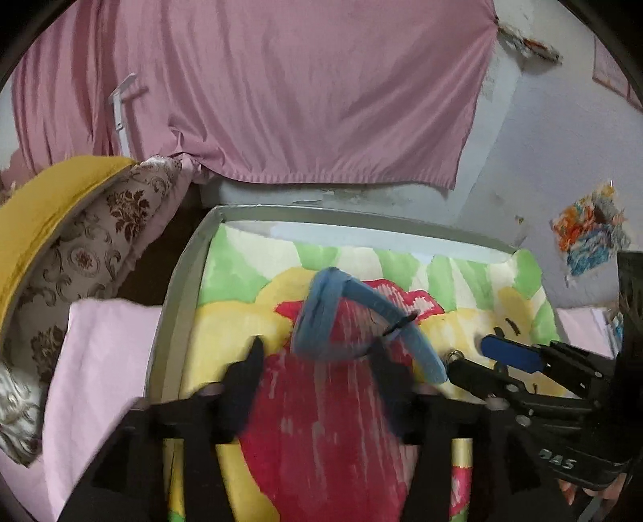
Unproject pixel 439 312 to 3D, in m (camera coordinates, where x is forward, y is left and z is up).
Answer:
(0.190, -0.103, -0.027)

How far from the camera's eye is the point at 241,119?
2.631 feet

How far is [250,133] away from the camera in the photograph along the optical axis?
85.8 centimetres

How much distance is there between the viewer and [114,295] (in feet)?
1.318

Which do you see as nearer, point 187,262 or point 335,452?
point 335,452

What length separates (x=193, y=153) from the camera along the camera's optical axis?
2.724 ft

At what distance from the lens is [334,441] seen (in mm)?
117

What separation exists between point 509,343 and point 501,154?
4.049 ft

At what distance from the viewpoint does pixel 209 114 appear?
2.497ft

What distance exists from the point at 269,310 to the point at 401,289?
0.359ft

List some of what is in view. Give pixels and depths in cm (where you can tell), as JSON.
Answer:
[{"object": "colourful cloth", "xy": [322, 422], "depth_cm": 12.5}, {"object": "patterned pillow", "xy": [101, 249]}, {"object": "ring", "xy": [454, 355]}, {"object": "blue band", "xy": [310, 309]}, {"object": "pink curtain", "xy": [281, 88], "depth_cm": 72.1}, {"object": "yellow cushion", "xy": [44, 217]}]

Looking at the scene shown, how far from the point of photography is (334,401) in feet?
0.440

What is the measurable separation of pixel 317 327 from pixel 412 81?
103.6cm

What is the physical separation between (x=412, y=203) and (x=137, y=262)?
123.7 centimetres

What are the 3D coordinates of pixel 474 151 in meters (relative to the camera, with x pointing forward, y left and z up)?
(0.924, -0.777, 0.639)

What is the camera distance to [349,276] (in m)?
0.149

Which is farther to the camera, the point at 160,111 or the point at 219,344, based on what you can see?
the point at 160,111

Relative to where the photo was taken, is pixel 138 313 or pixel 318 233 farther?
pixel 318 233
